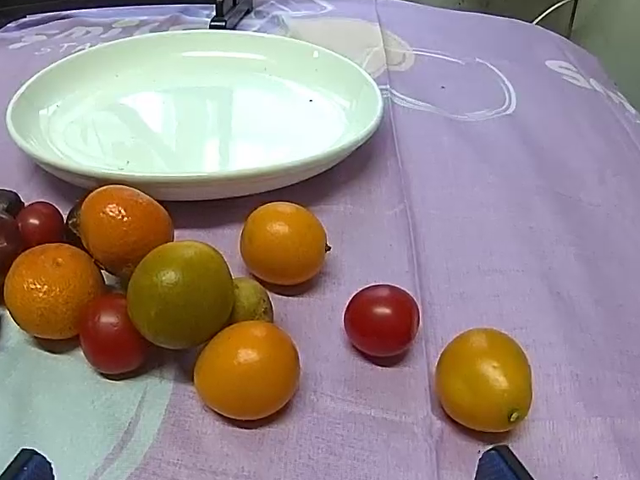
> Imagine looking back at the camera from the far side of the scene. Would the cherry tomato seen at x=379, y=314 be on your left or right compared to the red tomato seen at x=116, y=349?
left
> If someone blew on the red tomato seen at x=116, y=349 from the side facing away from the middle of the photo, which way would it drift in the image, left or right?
right
